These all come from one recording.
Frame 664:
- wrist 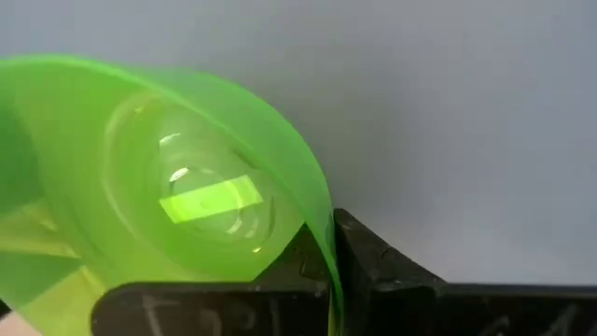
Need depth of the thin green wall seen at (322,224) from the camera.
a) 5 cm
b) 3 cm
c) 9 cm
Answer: c) 9 cm
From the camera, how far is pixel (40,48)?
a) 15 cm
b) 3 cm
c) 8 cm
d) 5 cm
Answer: a) 15 cm
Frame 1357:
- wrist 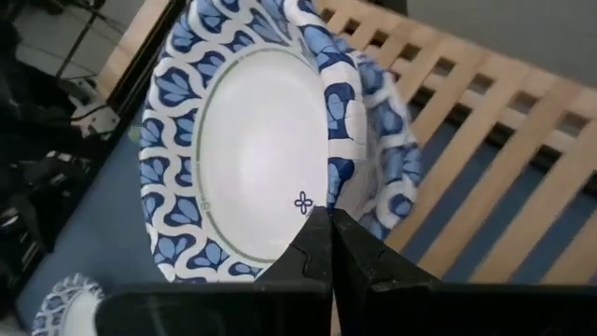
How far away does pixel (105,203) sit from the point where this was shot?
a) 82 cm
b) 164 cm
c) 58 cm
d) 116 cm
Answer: c) 58 cm
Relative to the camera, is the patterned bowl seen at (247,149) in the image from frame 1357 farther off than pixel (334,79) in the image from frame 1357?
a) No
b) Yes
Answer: b) Yes
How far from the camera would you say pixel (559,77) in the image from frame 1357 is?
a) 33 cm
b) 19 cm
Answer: b) 19 cm
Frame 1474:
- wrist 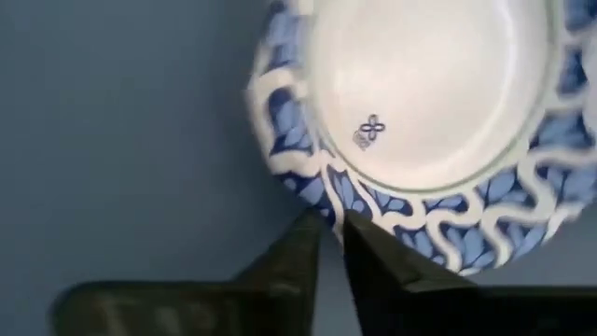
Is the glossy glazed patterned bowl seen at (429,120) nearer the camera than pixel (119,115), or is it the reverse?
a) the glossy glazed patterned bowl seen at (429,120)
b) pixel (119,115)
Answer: b) pixel (119,115)
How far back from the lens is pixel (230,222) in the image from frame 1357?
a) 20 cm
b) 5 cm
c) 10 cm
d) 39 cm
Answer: a) 20 cm
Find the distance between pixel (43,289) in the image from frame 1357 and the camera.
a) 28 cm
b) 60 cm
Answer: b) 60 cm
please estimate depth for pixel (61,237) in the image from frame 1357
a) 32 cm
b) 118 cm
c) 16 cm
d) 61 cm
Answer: d) 61 cm
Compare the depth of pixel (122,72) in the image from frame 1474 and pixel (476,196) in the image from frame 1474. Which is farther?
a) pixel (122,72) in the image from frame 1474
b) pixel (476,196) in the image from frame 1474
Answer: b) pixel (476,196) in the image from frame 1474
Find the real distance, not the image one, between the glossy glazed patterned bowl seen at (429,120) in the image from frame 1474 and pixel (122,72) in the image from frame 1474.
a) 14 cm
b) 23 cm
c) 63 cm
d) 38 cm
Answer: a) 14 cm
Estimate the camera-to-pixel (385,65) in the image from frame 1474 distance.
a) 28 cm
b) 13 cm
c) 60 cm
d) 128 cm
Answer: b) 13 cm
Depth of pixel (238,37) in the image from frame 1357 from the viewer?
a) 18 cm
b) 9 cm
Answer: a) 18 cm
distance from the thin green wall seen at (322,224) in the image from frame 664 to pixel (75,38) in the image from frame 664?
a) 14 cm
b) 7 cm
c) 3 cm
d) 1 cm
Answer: a) 14 cm
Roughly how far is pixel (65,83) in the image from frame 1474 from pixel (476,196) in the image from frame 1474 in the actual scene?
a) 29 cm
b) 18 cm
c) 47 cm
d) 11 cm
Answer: b) 18 cm
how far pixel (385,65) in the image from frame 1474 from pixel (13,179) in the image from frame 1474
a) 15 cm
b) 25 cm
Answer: a) 15 cm
